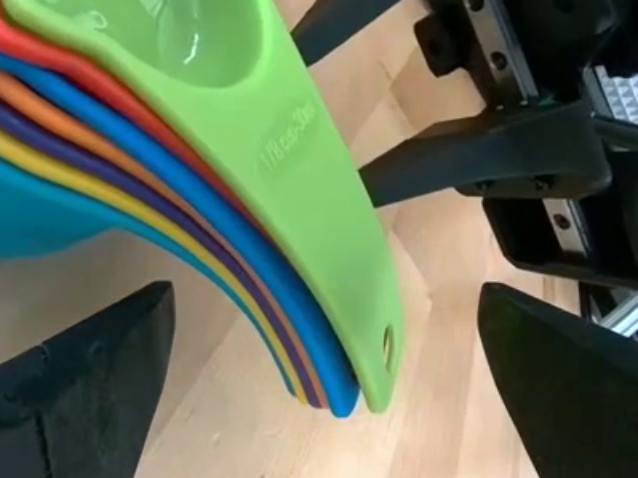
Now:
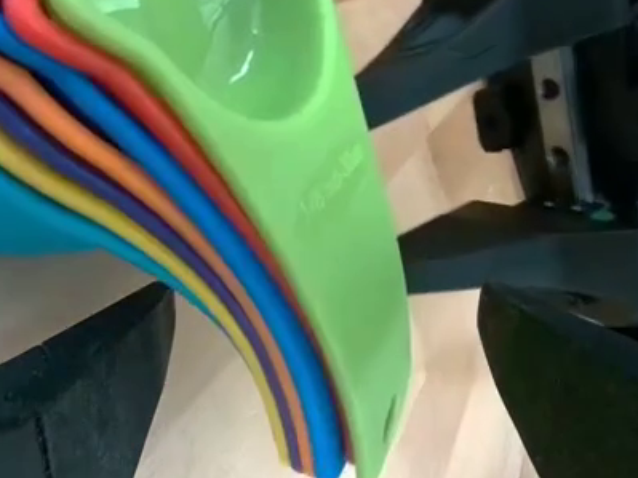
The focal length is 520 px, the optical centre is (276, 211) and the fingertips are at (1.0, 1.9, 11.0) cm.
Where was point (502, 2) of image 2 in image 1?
out of view
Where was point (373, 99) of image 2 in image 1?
[308, 43]
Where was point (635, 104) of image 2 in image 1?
out of view
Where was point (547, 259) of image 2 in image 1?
[503, 149]
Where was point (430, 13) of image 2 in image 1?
out of view
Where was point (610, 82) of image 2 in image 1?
out of view
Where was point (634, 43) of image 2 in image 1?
out of view
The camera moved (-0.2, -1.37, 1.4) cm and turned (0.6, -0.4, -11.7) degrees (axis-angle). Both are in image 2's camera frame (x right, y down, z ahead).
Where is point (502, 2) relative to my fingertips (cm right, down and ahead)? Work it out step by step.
In image 1: out of view, so can't triangulate
Depth by eye ≈ 12.1 cm
Right of the camera = (x − centre x) × depth / focal length = (502 − 276) × 12.1 / 520 = 5.3 cm
Down from the camera = (y − centre y) × depth / focal length = (2 − 211) × 12.1 / 520 = -4.9 cm
Offset = (right, down, depth) − fingertips = (5.3, -4.9, 12.1) − (1.0, 1.9, 11.0) = (4.3, -6.8, 1.1) cm
If I closed now, would that point be between the fingertips? no
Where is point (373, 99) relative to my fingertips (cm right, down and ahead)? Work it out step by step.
In image 1: (308, 43)
Lens distortion: small
With the camera's turn undone = (308, 43) rotated by (-0.6, 0.4, 11.7) degrees = (344, 59)
Shift in y = 59 − 99 = -40 px
Pixels from centre = 59 − 211 = -152 px
Depth = (focal length × move down − pixels from centre × move ahead) / shift = (520 × (-1.37) − (-152) × 1.4) / (-40) = (-712.4 − (-212.8)) / (-40) = -499.6 / (-40) = 12.5 cm
Right of the camera = (x − centre x) × depth / focal length = (373 − 276) × 12.5 / 520 = 2.3 cm
Down from the camera = (y − centre y) × depth / focal length = (99 − 211) × 12.5 / 520 = -2.7 cm
Offset = (right, down, depth) − fingertips = (2.3, -2.7, 12.5) − (1.0, 1.9, 11.0) = (1.3, -4.6, 1.5) cm
If I closed now, would that point be between the fingertips? no
